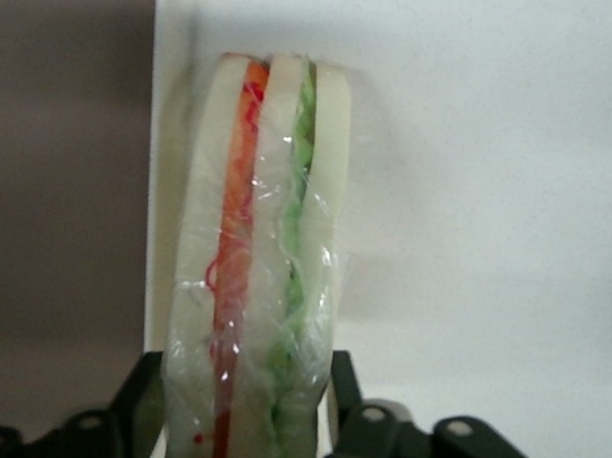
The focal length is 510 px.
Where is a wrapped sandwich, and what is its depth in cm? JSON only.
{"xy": [266, 259], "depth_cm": 13.8}
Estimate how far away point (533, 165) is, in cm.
21.7
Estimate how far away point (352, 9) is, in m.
0.197
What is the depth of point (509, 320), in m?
0.238
